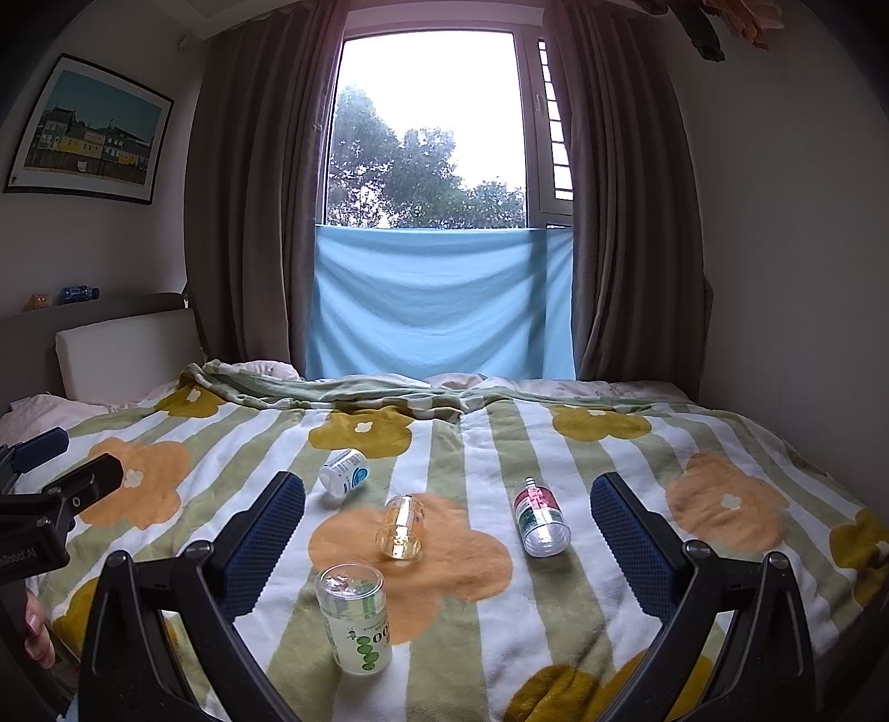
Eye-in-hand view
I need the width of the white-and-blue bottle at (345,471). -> 6.3 centimetres
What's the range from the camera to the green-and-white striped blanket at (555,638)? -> 26.8 centimetres
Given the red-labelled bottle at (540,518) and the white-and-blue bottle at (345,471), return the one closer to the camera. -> the red-labelled bottle
